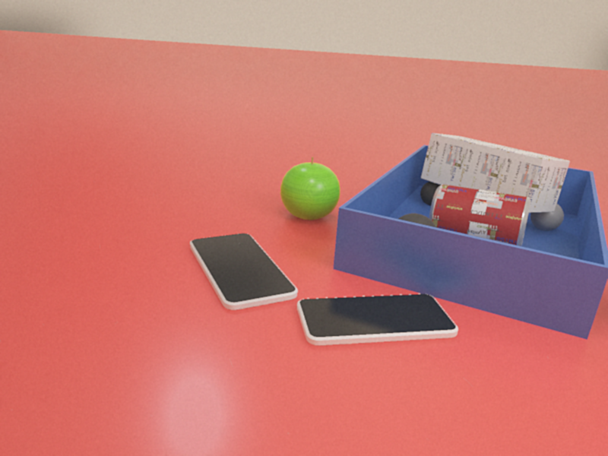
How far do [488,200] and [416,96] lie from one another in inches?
60.71

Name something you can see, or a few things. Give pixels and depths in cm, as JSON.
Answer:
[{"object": "can", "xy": [480, 213], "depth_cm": 59.0}, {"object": "phone", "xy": [242, 271], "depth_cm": 53.0}, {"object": "ball", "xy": [548, 219], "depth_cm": 68.6}]

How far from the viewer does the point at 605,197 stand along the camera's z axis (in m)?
0.890

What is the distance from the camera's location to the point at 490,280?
0.487 m

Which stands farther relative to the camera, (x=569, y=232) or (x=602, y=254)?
(x=569, y=232)

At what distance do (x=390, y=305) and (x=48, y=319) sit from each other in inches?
12.41

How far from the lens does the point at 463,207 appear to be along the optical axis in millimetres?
599

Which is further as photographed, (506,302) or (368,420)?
(506,302)

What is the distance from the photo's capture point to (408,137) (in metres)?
1.265

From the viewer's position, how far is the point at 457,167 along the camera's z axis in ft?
2.345

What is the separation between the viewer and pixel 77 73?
207.8 centimetres

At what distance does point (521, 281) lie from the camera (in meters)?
0.474

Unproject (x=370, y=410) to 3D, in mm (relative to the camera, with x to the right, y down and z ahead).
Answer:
(49, 133, 362)

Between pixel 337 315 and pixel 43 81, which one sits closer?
pixel 337 315

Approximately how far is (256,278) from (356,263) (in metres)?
0.113

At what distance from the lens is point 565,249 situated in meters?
0.651

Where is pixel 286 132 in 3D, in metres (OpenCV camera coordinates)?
(-0.045, -0.238, 1.236)

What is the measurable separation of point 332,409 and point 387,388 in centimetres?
5.1
